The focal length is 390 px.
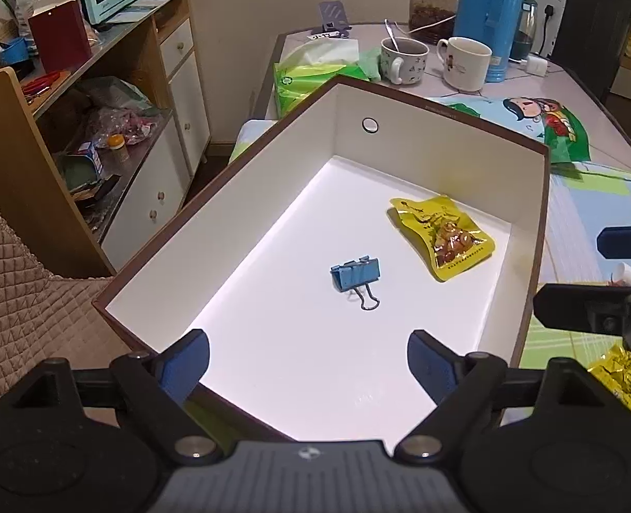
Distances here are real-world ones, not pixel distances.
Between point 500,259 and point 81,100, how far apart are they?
1160 mm

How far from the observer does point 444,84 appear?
64.4 cm

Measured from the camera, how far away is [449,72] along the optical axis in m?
0.615

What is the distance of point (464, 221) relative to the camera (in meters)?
0.392

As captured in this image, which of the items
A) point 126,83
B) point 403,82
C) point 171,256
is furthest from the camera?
point 126,83

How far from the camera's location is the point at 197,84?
1.348 m

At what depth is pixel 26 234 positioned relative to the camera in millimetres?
712

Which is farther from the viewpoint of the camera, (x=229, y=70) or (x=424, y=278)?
(x=229, y=70)

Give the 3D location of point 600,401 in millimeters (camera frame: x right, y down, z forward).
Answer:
(67, 35, 68)

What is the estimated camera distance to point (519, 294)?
0.255m

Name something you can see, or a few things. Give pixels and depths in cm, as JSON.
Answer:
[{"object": "yellow snack packet", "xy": [443, 235], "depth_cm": 38.8}, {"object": "small white bottle", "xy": [629, 274], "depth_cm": 34.3}, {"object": "brown box", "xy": [535, 233], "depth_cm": 27.1}, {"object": "blue binder clip", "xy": [357, 275], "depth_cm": 36.2}, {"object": "green tissue pack", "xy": [310, 77], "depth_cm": 51.7}]

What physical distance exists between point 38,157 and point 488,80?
88.8cm

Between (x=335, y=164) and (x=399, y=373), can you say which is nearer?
(x=399, y=373)

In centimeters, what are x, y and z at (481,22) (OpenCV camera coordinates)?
(31.6, -43.8, 58.3)

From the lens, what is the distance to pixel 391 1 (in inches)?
44.00

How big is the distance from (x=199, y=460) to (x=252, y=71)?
4.969ft

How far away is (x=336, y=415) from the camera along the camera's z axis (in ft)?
0.962

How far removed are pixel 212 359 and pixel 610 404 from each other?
0.305m
